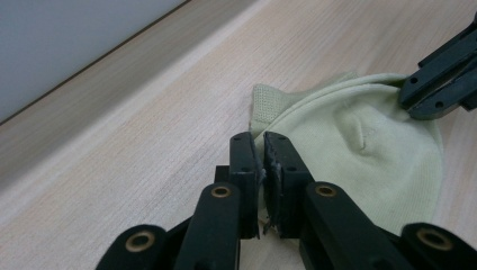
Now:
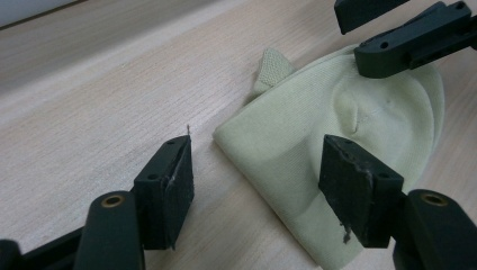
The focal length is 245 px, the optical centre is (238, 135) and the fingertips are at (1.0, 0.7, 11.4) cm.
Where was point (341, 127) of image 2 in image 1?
[348, 145]
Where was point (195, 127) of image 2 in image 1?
[201, 172]
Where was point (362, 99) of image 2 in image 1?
[365, 112]
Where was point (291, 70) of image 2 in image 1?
[288, 102]
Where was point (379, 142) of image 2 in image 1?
[391, 153]
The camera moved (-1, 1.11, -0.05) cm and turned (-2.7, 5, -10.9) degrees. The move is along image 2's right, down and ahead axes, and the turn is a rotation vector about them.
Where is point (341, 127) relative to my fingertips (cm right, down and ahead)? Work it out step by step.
In image 1: (348, 145)
Lens distortion: small
Corrected for the turn = (348, 145) rotated by (2.7, -5, 10.9) degrees = (320, 151)
Disparity in y = 151 − 127 = 24 px
Pixels from centre = 151 − 135 = 16 px
Depth = (focal length × move down − pixels from centre × move ahead) / disparity = (245 × 1.11 − 16 × (-0.05)) / 24 = (271.95 − (-0.8)) / 24 = 272.75 / 24 = 11.4 cm
Right of the camera = (x − centre x) × depth / focal length = (341 − 238) × 11.4 / 245 = 4.8 cm
Down from the camera = (y − centre y) × depth / focal length = (127 − 135) × 11.4 / 245 = -0.4 cm
From the fingertips = (right, down, depth) − fingertips = (4.8, -0.4, 11.4) − (1.0, 0.7, 11.4) = (3.8, -1.1, 0.0) cm
Between the fingers? maybe
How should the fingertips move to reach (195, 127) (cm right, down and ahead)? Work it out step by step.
In image 1: (201, 172)
Lens distortion: small
Corrected for the turn = (201, 172) rotated by (2.7, -5, 10.9) degrees = (174, 151)
Disparity in y = 151 − 127 = 24 px
Pixels from centre = 151 − 135 = 16 px
Depth = (focal length × move down − pixels from centre × move ahead) / disparity = (245 × 1.11 − 16 × (-0.05)) / 24 = (271.95 − (-0.8)) / 24 = 272.75 / 24 = 11.4 cm
Right of the camera = (x − centre x) × depth / focal length = (195 − 238) × 11.4 / 245 = -2.0 cm
Down from the camera = (y − centre y) × depth / focal length = (127 − 135) × 11.4 / 245 = -0.4 cm
From the fingertips = (right, down, depth) − fingertips = (-2.0, -0.4, 11.4) − (1.0, 0.7, 11.4) = (-3.0, -1.1, 0.0) cm
Between the fingers? maybe
